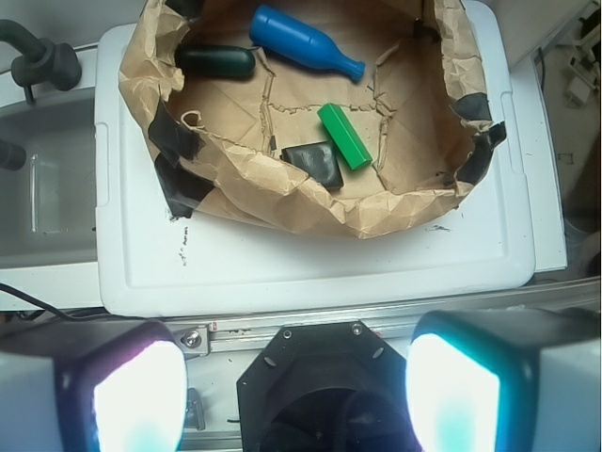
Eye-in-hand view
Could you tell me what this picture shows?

A view from above of a crumpled brown paper container holding a few objects, resting on a white surface beside a grey sink, with parts of a gripper at the bottom edge.

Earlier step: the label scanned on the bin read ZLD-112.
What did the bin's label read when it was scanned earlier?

The bin's label read ZLD-112.

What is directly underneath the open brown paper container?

A white lid-like surface.

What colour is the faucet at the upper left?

The faucet is dark grey.

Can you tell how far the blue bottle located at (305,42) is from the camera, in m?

0.275

